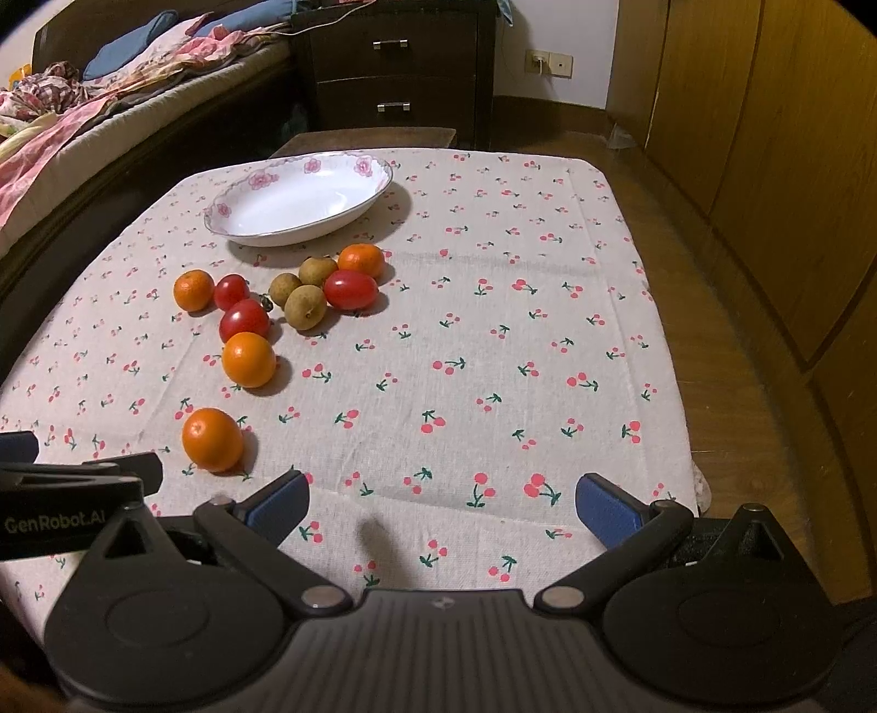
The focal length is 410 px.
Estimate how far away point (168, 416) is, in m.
0.22
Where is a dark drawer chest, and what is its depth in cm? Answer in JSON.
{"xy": [400, 63], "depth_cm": 86.4}
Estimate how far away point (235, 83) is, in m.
0.61
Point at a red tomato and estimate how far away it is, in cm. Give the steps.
Pixel: (348, 290)
Edge pixels: (350, 270), (350, 310)
Size in pixels = 310 - 270 = 40 px
True size ≈ 2.7 cm
Depth = focal length * true size / size in pixels = 410 * 2.7 / 40 = 27.7 cm
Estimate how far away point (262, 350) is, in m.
0.23
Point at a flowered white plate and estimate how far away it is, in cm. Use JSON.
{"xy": [296, 199], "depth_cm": 38.1}
